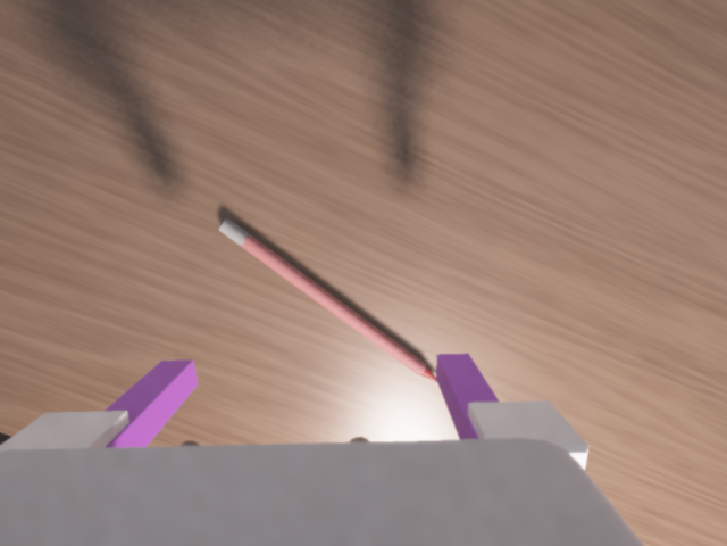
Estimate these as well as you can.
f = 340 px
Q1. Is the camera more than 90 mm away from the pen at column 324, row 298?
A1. yes

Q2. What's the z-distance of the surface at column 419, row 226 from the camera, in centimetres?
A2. 17 cm

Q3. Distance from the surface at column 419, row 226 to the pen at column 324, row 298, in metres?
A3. 0.06 m

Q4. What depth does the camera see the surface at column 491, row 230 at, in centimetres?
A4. 18 cm

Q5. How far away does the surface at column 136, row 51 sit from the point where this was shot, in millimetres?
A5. 156 mm

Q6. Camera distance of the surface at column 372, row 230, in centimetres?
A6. 17 cm

